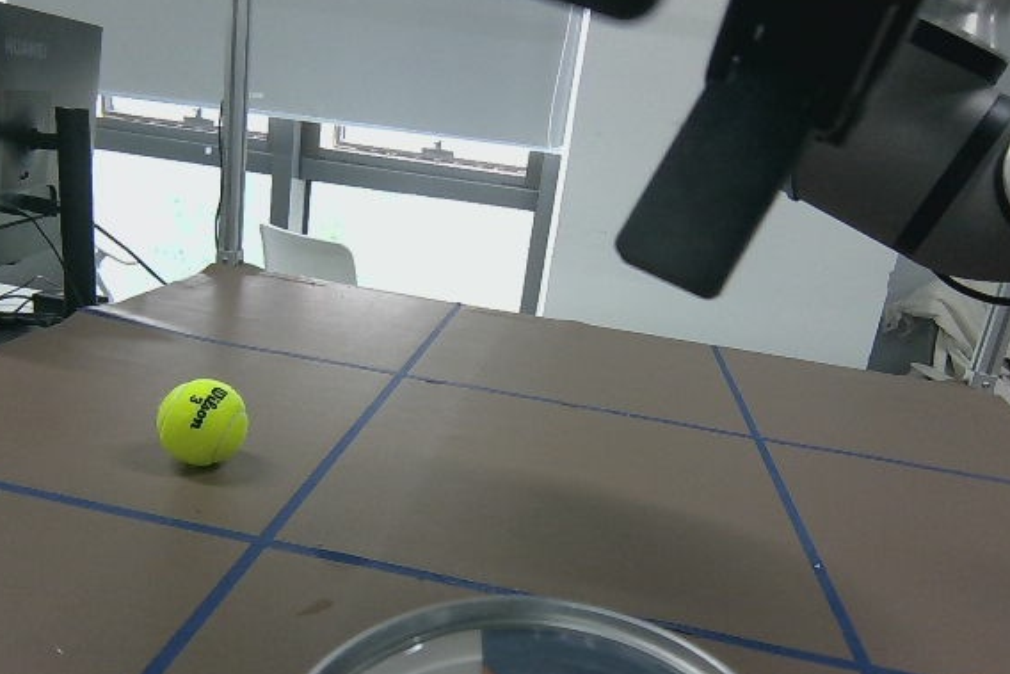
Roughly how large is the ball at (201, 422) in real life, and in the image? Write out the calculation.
Physical size ≈ 6.8 cm
Opposite edges: (157, 422), (248, 422)
Size in the image = 248 − 157 = 91 px
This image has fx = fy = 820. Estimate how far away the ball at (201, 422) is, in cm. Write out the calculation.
Depth = focal length × physical size ÷ size in the image = 820 × 6.8 ÷ 91 = 61.3 cm
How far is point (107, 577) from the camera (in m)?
0.501
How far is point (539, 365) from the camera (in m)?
1.041
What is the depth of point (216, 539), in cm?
55.9
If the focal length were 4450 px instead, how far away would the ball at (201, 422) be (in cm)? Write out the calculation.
Depth = focal length × physical size ÷ size in the image = 4450 × 6.8 ÷ 91 = 332.5 cm
